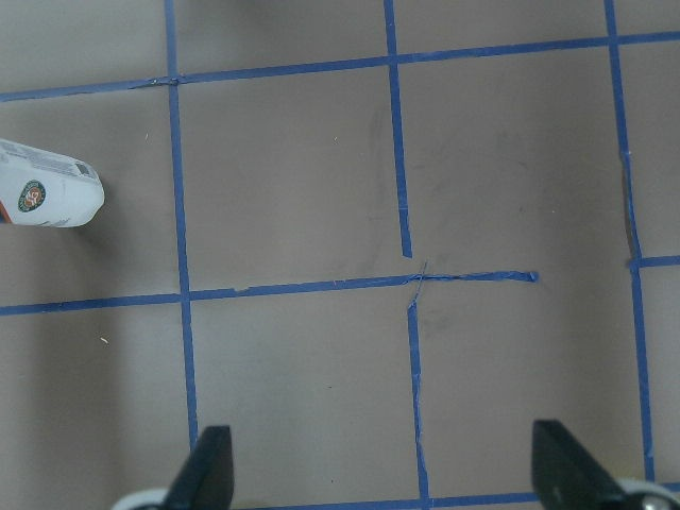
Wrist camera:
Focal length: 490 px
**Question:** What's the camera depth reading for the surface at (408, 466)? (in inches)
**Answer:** Roughly 21 inches.

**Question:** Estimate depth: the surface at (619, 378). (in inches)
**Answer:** Roughly 20 inches.

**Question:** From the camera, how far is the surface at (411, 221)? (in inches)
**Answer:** Roughly 21 inches.

